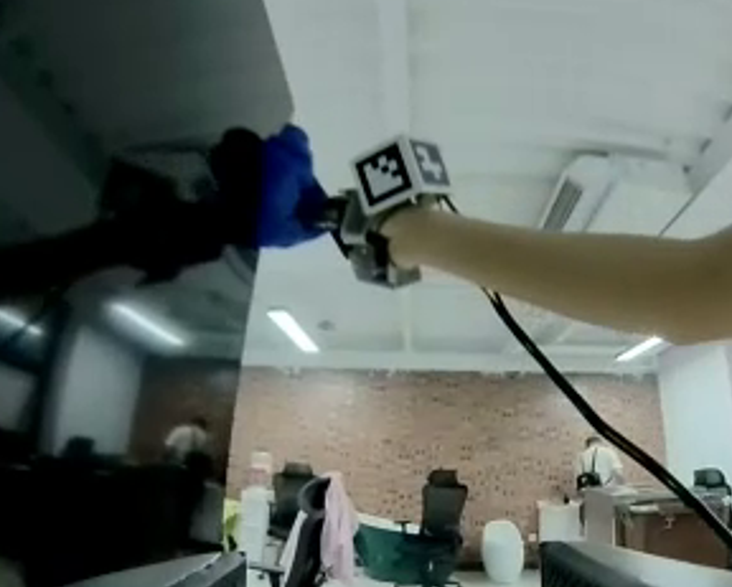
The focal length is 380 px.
* **the surface at 532,59 observed depth:** 1.53 m
* **Euclidean the surface at 621,171–the surface at 623,82:** 0.54 m
* **the surface at 730,115 ↔ the surface at 532,59 distance:** 1.12 m
* **nearer item, the surface at 730,115 vs the surface at 499,270:** the surface at 499,270
* **extra depth of the surface at 621,171 over the surface at 623,82:** 0.37 m
* **the surface at 557,21 z-depth:** 1.34 m
